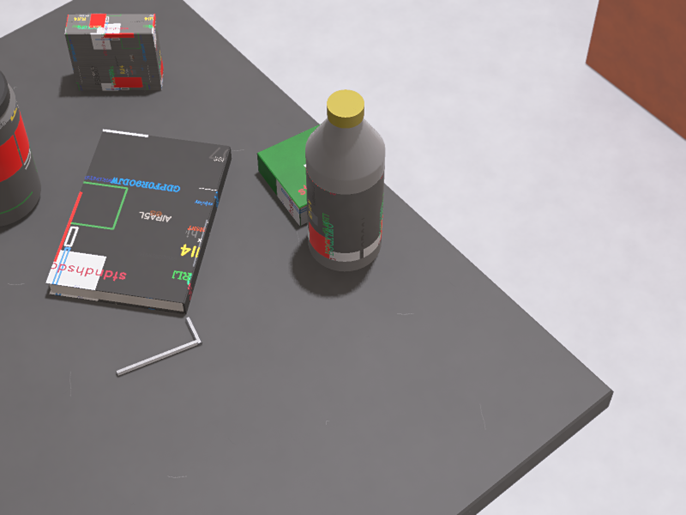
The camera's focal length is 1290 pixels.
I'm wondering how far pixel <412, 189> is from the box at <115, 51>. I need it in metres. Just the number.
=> 0.934
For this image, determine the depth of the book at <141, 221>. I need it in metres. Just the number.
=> 1.159
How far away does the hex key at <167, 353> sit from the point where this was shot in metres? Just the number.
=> 1.093
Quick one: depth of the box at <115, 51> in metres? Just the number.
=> 1.234
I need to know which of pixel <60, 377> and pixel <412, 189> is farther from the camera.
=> pixel <412, 189>
